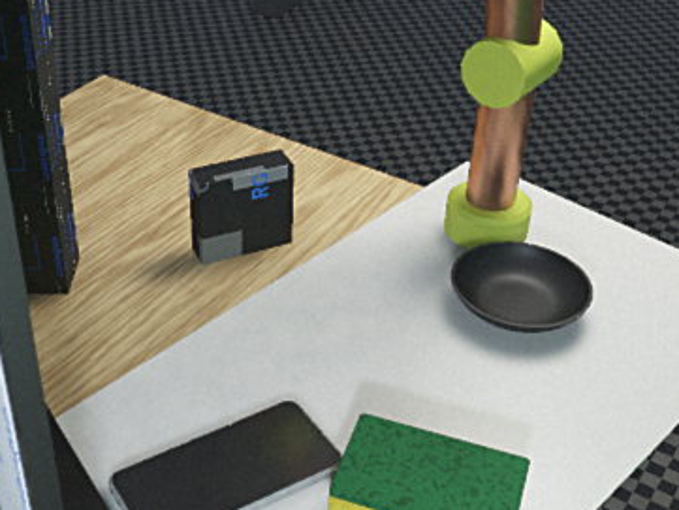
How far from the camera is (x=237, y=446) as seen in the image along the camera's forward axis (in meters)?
0.669

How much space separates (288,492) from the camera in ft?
2.118

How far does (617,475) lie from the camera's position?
0.682m

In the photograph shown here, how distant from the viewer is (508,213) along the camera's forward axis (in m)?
0.853

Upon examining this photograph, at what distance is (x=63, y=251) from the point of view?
0.773 m

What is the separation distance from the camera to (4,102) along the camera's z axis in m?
0.693

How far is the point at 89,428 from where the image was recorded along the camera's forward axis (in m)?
0.685

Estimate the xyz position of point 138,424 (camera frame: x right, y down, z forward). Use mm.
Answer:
(-137, 116, 691)

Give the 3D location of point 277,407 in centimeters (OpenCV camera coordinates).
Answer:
(-4.3, 10.4, 70.0)

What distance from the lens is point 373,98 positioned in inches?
104.49

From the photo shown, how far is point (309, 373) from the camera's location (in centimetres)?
74.0
